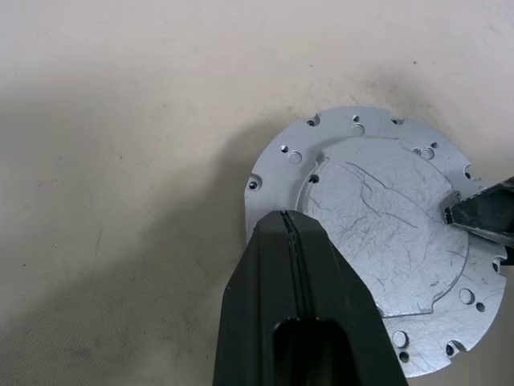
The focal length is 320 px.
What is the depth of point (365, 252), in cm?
10.0
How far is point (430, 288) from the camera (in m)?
0.100
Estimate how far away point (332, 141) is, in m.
0.119
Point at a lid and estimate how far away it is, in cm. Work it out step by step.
Position in the image: (377, 233)
Edge pixels: (279, 134), (496, 316)
Size in pixels = √((496 - 279)² + (316 - 134)²) = 283 px
Physical size ≈ 9.6 cm
Depth = focal length · physical size / size in pixels = 320 · 9.6 / 283 = 10.9 cm
